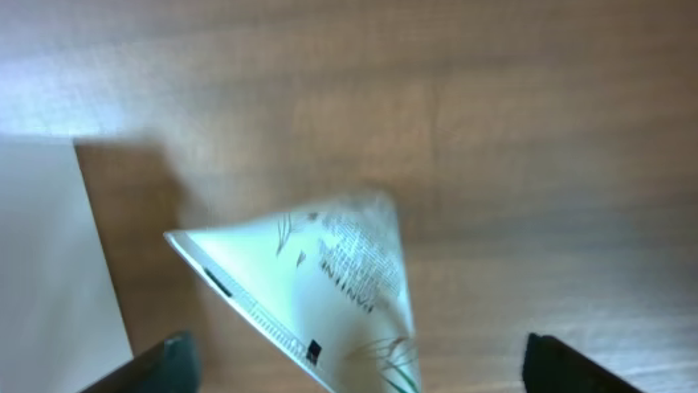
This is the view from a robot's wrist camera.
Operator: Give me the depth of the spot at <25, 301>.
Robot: around 9.5 in
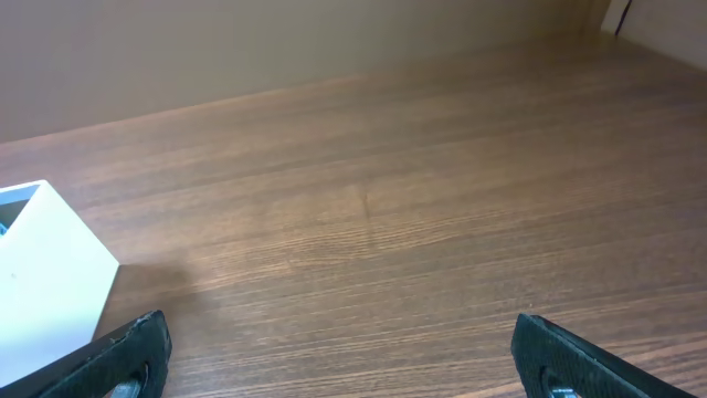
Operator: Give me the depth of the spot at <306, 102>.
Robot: around 21.3 in
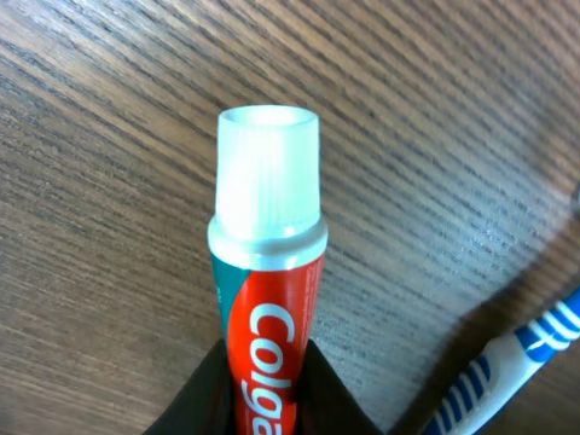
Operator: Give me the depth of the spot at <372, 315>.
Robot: around 4.0 in
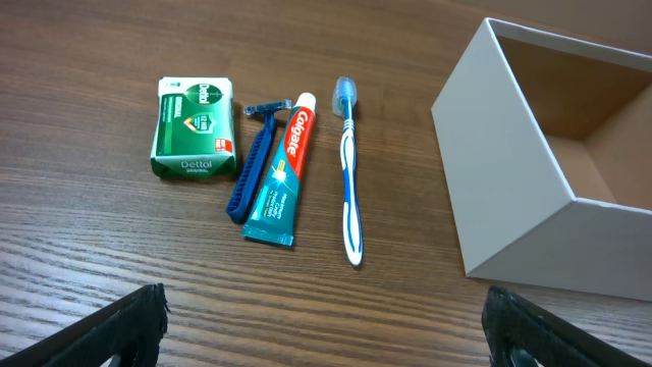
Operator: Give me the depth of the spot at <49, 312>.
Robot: around 7.1 in
